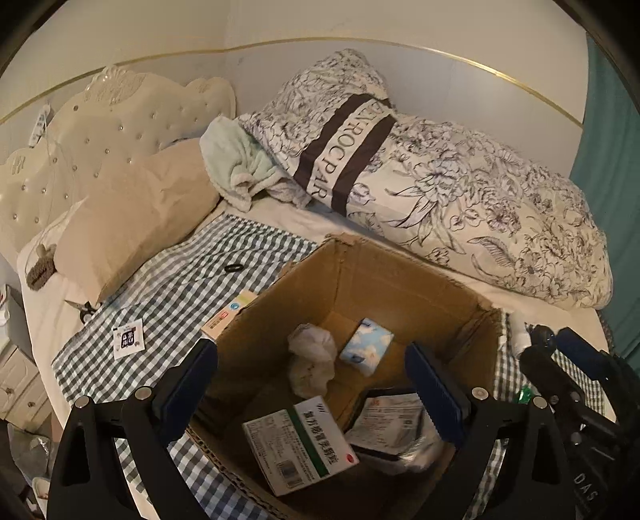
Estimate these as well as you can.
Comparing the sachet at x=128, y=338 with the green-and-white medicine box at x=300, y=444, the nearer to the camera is the green-and-white medicine box.
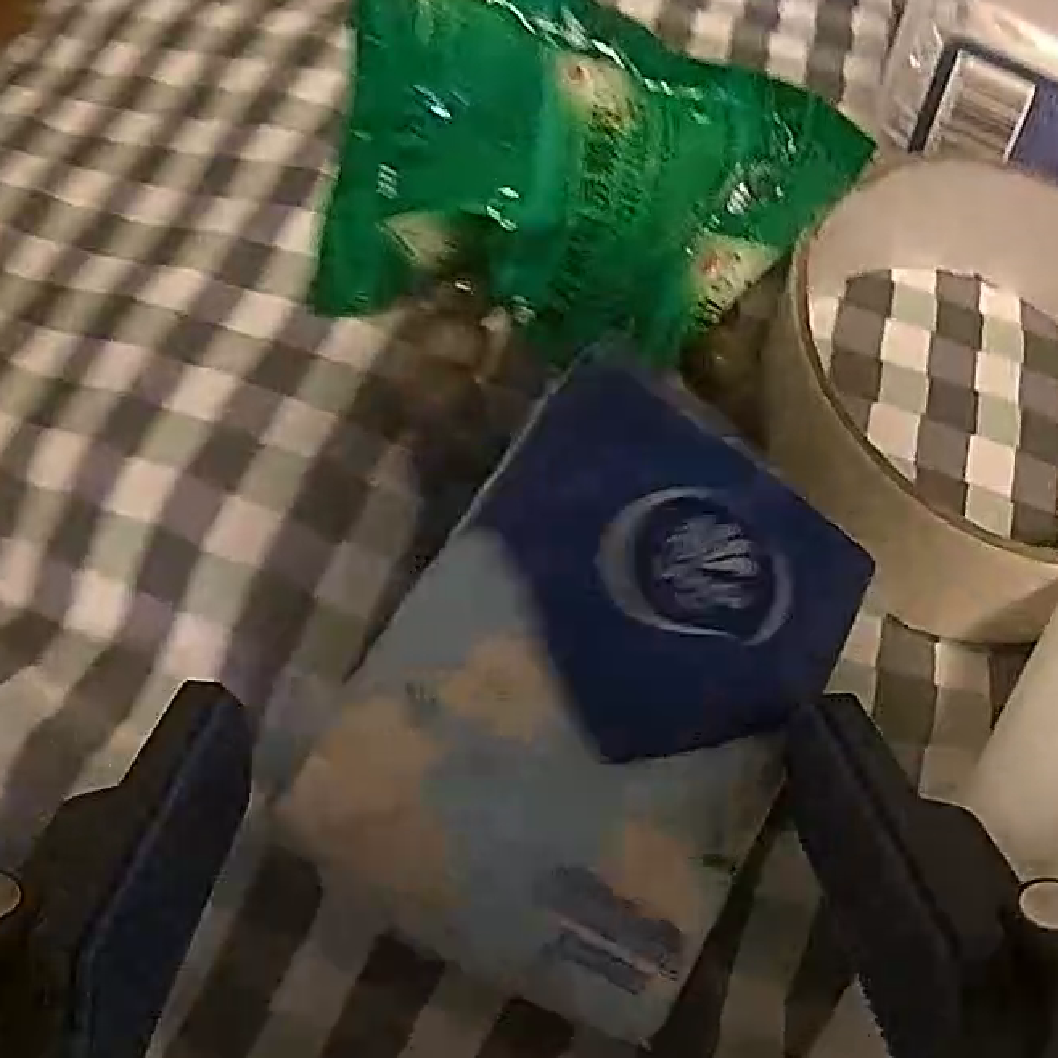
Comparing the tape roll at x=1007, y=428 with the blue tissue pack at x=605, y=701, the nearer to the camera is the blue tissue pack.
